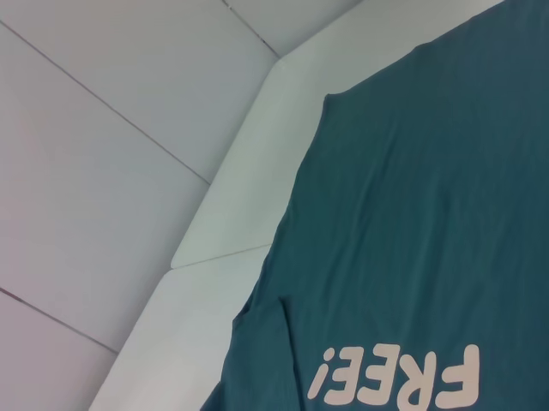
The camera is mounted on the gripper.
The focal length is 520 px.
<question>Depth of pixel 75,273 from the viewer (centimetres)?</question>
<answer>92.2 centimetres.</answer>
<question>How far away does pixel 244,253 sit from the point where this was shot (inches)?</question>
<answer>30.4 inches.</answer>
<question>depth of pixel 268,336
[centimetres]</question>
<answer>59.2 centimetres.</answer>
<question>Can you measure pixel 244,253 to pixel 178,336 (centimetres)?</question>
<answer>15.7 centimetres.</answer>
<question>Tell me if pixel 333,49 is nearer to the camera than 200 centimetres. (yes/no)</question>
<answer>Yes.</answer>
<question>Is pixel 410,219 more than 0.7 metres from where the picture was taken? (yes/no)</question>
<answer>No.</answer>
